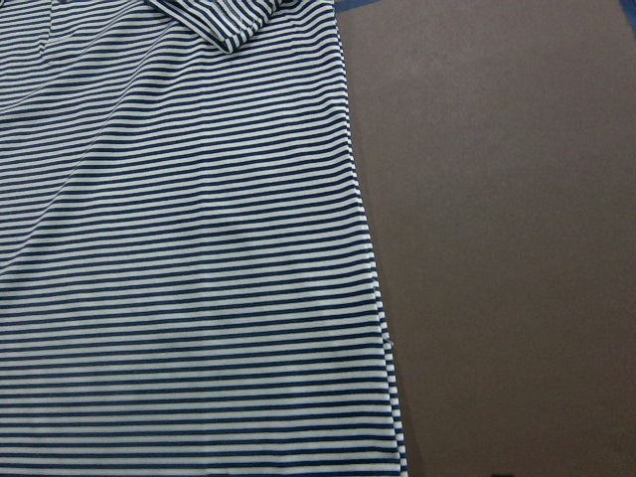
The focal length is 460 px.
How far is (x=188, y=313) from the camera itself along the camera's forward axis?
0.301 metres

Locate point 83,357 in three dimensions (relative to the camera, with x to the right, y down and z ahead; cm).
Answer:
(-15.7, 8.0, 30.6)

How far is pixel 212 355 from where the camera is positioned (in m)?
0.291

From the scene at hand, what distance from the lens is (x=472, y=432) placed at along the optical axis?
0.837 ft

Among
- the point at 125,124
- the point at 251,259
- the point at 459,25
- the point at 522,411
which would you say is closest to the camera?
the point at 522,411

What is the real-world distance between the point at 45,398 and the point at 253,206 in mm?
188

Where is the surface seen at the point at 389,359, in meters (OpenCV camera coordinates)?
(0.041, 0.072, 0.270)

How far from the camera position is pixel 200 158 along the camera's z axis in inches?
13.07

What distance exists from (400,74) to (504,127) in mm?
80

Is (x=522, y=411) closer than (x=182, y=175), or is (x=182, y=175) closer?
(x=522, y=411)

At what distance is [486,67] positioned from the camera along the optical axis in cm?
31.3

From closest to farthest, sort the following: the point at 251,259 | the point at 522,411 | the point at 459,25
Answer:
1. the point at 522,411
2. the point at 251,259
3. the point at 459,25

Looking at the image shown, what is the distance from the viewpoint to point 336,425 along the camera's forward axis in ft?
0.875

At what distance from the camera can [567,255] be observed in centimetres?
27.1

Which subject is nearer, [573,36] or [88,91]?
[573,36]

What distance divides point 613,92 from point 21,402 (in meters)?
0.437

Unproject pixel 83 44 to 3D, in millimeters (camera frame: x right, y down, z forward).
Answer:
(-198, -162, 385)

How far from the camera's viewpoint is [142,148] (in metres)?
0.344

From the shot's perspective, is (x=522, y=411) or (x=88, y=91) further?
(x=88, y=91)

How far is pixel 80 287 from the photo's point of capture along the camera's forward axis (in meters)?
0.321

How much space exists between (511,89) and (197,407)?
28.8 cm

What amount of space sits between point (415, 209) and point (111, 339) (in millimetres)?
218

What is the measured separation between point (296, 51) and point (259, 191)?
114 millimetres
